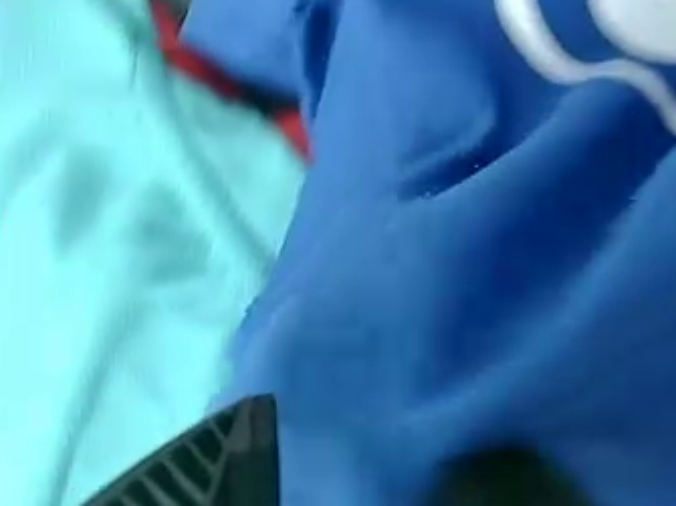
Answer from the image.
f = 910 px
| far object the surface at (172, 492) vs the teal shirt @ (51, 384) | The teal shirt @ (51, 384) |
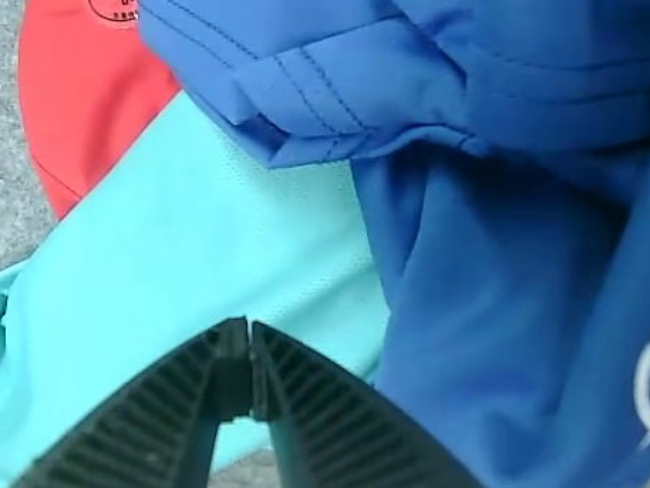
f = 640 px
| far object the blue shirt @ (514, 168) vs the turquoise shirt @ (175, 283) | The turquoise shirt |
